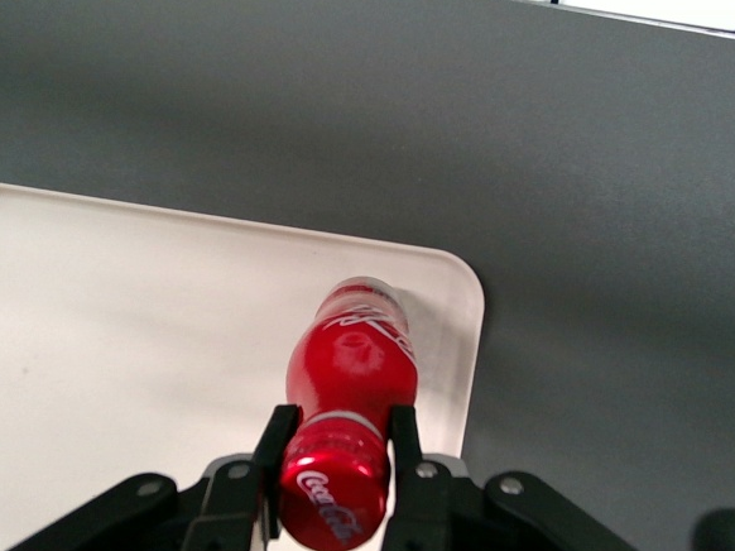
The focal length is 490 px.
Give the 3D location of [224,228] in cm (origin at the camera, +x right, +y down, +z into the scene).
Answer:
(-9.7, -3.2, 32.8)

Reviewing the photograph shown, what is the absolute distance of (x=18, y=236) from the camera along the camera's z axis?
0.341 meters

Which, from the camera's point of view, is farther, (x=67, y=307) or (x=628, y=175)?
(x=67, y=307)

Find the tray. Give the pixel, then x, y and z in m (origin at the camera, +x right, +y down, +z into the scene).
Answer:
(110,341), at (-0.177, 0.046, 0.335)

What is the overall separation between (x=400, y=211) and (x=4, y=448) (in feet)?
1.057

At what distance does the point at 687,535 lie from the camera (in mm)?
303

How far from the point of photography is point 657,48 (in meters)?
0.304

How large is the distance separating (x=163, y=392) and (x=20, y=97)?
233mm

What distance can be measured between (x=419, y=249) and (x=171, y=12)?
0.239m

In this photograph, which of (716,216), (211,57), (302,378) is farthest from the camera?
(211,57)

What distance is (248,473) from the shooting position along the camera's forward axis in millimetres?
112

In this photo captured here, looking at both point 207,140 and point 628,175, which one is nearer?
point 628,175

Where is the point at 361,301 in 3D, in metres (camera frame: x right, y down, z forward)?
(-0.002, 0.011, 0.203)

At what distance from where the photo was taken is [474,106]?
314 millimetres

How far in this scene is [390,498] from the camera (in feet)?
0.514

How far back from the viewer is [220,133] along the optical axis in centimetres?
32.8

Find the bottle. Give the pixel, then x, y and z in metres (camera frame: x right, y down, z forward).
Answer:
(344, 387), at (-0.007, 0.032, 0.142)

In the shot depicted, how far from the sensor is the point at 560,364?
1.014 ft

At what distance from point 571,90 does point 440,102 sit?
3.32 inches
